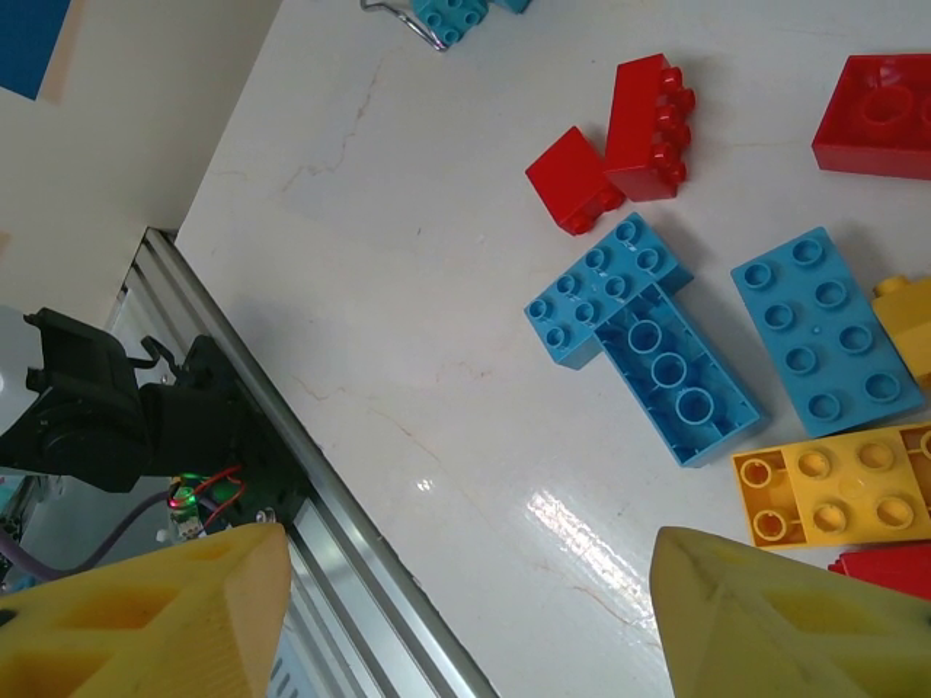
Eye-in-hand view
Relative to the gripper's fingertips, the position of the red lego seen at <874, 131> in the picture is higher.
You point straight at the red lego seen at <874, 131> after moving 0.129 meters to the right and 0.053 meters up.
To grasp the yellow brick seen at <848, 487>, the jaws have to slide right.
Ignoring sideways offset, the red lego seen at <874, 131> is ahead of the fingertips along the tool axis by 0.124 meters.
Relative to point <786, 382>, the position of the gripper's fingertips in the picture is lower.
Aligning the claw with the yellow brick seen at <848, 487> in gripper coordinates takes 0.112 meters to the right and 0.040 meters down.
